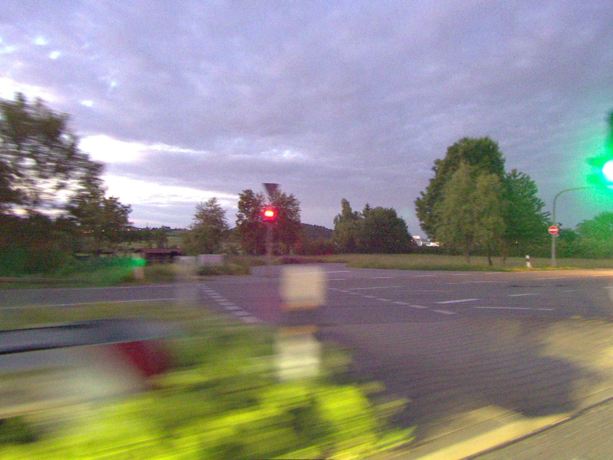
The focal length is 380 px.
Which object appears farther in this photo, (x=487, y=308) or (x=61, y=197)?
(x=61, y=197)

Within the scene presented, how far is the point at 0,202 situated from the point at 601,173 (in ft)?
56.9

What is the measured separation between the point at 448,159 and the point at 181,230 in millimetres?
51442

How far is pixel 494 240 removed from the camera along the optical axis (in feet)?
103

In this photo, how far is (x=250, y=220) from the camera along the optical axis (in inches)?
3128

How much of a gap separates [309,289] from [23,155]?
1174cm

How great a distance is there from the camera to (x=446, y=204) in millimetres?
35632

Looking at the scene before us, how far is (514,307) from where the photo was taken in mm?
8861

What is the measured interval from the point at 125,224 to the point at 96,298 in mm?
58106

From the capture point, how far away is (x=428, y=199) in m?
37.4

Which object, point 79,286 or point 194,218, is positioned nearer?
point 79,286

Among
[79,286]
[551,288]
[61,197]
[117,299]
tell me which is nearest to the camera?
[117,299]

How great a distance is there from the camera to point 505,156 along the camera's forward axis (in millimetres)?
36917

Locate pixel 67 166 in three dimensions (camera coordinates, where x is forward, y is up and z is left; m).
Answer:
(14.33, 2.36, 9.21)

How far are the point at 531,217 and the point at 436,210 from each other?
805cm

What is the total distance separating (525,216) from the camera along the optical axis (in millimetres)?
32835

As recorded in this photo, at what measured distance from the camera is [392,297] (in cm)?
1038

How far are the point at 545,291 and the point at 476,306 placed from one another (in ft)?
17.3

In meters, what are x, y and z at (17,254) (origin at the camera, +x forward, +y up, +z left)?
(14.23, -0.91, 11.11)

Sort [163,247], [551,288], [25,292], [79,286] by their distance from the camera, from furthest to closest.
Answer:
[163,247] > [551,288] > [79,286] > [25,292]

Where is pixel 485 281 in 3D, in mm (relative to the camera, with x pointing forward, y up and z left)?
(16206, -2110, -7582)

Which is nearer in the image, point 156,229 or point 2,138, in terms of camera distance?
point 2,138

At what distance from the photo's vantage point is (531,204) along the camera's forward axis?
113 ft
